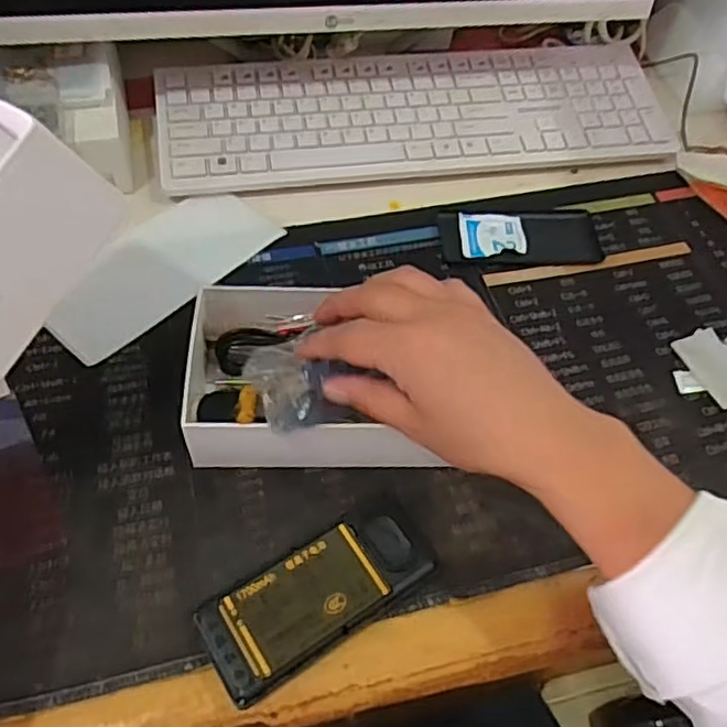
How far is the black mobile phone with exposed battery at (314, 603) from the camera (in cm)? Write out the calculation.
Edges: (213, 666), (418, 530)
True size ≈ 13.0 cm
Apparent size = √((418 − 213)² + (666 − 530)²) = 246 px
Focal length ≈ 690 px
Distance = focal length × true size / apparent size = 690 × 13.0 / 246 = 36.5 cm
